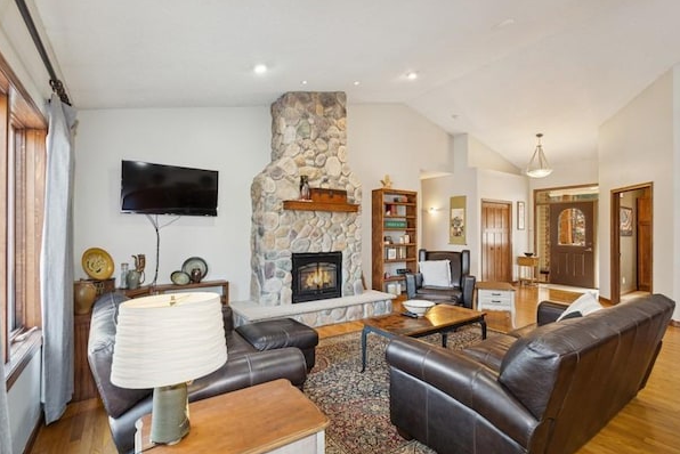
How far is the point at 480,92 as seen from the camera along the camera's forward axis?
6.09m

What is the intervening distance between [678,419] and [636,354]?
3.13 ft

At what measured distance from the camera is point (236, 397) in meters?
1.61

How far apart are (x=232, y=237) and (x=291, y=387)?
11.8 feet

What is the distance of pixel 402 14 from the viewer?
3.09 m

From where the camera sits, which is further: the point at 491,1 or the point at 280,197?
the point at 280,197

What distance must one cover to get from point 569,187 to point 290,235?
6.77 metres

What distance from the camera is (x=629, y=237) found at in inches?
292

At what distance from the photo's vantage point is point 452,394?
5.96 ft

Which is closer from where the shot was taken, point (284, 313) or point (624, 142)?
point (284, 313)

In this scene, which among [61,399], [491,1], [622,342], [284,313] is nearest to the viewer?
[622,342]

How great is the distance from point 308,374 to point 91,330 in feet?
5.73

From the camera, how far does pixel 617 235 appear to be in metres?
6.15

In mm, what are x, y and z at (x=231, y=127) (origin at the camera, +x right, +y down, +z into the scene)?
(-1548, -1421, 5024)

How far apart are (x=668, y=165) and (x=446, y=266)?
332 centimetres

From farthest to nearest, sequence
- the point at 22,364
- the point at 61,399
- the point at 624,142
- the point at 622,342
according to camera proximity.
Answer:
the point at 624,142
the point at 61,399
the point at 22,364
the point at 622,342

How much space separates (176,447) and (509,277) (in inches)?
333

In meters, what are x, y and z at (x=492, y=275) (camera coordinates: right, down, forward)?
(3.43, 1.09, 7.93)

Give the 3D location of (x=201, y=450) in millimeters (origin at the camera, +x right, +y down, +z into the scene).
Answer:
(-484, 778, 1249)

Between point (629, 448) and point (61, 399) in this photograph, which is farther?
point (61, 399)

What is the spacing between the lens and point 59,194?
8.42 ft

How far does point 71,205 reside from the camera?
2792 mm

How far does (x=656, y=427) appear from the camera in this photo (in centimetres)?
238
